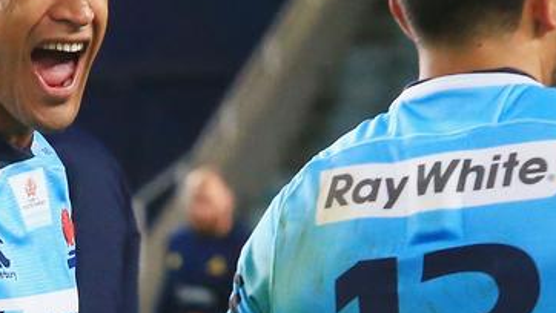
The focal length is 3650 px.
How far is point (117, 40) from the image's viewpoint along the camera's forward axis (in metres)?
27.7

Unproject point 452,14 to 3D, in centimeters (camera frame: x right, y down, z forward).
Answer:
(23, -19, 485)

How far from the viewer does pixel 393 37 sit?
25.1m

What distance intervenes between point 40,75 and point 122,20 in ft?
71.7

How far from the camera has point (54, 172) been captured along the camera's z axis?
625 centimetres

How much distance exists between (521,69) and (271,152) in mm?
19441

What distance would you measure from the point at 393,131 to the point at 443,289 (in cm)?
33

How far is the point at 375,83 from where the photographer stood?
78.5 ft

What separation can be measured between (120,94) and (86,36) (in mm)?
21614

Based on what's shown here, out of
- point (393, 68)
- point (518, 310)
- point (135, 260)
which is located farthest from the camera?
point (393, 68)

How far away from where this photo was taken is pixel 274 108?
24.3 metres

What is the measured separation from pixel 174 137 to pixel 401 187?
2316 centimetres

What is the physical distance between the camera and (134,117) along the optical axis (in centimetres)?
2768

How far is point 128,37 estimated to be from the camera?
27776mm

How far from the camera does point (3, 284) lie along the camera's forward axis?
220 inches

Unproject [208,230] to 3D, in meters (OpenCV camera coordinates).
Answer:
(-0.36, 0.39, 19.03)

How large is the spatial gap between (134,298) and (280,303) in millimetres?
2186

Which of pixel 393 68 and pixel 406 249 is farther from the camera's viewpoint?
pixel 393 68

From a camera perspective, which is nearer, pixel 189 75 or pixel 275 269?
pixel 275 269

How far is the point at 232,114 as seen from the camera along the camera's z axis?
24278mm

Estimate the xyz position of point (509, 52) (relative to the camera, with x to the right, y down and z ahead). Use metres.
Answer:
(0.31, -0.14, 4.87)

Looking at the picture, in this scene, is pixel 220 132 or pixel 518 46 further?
pixel 220 132

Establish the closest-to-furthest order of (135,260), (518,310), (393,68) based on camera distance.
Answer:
(518,310) < (135,260) < (393,68)
